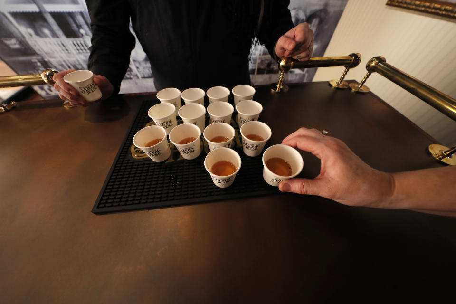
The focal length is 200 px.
Am I right that the empty cup at 164,116 is wider than 2.8 cm? Yes or no?
=> yes
Am I right that the white paper cup at 219,157 is wider than 2.9 cm? Yes or no?
=> yes
Which is farther out, the empty cup at 164,116 or the black rubber bar mat? Reply in plain English.
=> Of the empty cup at 164,116 and the black rubber bar mat, the one sitting further away is the empty cup.
How far do you reckon the empty cup at 164,116 is from the white paper cup at 219,157? Reply in plain English.
=> The distance from the empty cup at 164,116 to the white paper cup at 219,157 is 16.2 cm.
